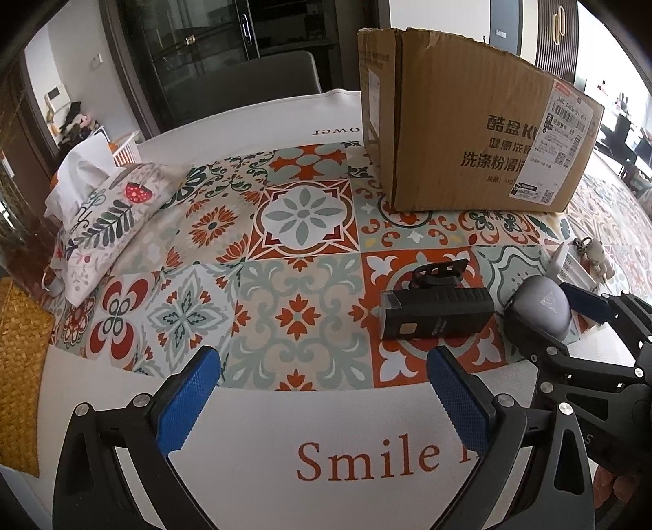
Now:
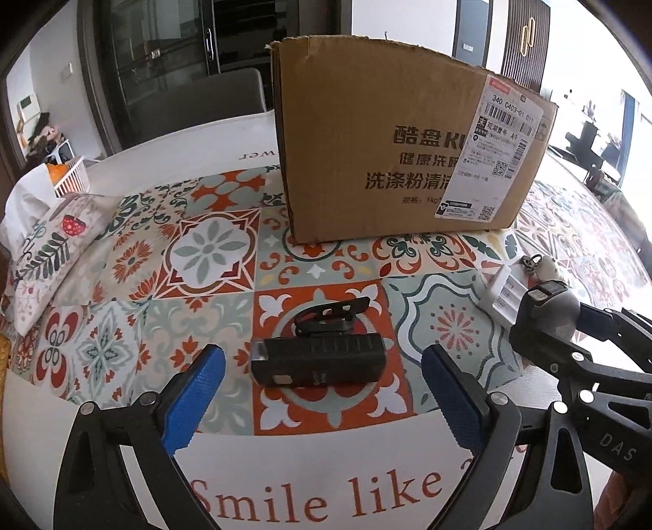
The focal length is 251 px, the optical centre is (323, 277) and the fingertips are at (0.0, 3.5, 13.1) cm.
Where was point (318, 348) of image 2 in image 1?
[441, 297]
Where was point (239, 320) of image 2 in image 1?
[349, 279]
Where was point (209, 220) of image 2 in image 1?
[298, 188]
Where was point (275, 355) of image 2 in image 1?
[406, 303]
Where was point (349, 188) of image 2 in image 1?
[448, 164]
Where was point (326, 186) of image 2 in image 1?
[431, 161]
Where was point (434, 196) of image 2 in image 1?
[511, 178]
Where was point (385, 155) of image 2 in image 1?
[479, 138]
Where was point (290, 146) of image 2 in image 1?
[405, 123]
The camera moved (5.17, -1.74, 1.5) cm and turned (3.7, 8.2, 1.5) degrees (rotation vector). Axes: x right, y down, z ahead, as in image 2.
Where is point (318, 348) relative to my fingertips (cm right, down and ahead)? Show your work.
Match in image 1: (441, 297)
Lens distortion: too large to triangulate
Depth ≈ 12.5 cm
Right of the camera ≈ -0.3 cm
Down from the camera ≈ 3.7 cm
From the fingertips = (right, down, depth) − fingertips = (-0.3, 3.7, 12.5) − (0.0, 3.5, 13.1) = (-0.3, 0.2, -0.6) cm
Between the fingers? yes
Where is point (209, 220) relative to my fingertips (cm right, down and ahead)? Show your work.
Match in image 1: (298, 188)
Lens distortion: too large to triangulate
Depth ≈ 23.0 cm
Right of the camera ≈ -11.5 cm
Down from the camera ≈ -5.7 cm
From the fingertips = (right, down, depth) − fingertips = (-11.5, -5.7, 23.0) − (0.0, 3.5, 13.1) = (-11.5, -9.2, 9.9) cm
Between the fingers? no
